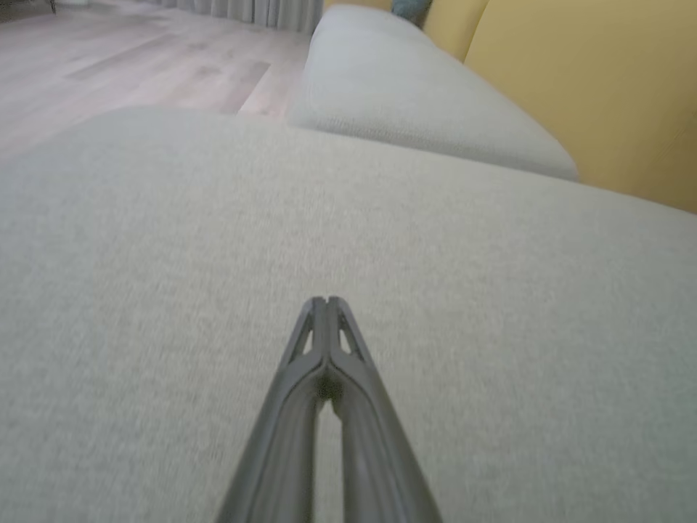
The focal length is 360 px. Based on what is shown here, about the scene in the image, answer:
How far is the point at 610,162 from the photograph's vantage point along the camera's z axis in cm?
69.5

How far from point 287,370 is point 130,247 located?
0.189m

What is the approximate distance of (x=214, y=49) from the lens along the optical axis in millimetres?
2203

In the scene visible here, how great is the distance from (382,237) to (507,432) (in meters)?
0.148

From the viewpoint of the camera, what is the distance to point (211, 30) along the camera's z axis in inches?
104.89

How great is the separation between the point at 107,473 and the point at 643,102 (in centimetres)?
88.3

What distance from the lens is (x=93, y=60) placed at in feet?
5.275

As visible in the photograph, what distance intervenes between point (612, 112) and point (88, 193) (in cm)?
87.1

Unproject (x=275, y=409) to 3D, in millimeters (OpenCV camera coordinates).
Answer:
(-14, 28, 65)

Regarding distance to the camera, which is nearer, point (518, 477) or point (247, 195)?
point (518, 477)

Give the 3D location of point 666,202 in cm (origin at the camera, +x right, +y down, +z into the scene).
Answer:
(56.5, -10.5, 65.1)

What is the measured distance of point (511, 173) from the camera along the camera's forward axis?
0.440m

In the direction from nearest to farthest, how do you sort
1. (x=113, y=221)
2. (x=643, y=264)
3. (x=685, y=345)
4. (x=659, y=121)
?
(x=113, y=221) < (x=685, y=345) < (x=643, y=264) < (x=659, y=121)

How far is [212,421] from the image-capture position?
0.498 feet

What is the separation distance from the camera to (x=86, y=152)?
29.7cm

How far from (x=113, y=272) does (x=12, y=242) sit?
0.242 feet

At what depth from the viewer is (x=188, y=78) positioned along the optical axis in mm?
1666

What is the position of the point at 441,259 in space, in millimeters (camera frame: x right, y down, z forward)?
(67, -1, 263)

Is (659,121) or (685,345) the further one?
(659,121)

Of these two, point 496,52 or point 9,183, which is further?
point 496,52

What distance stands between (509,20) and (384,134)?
0.938m

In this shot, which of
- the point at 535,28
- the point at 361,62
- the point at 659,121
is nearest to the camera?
the point at 659,121

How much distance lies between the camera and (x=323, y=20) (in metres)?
1.766
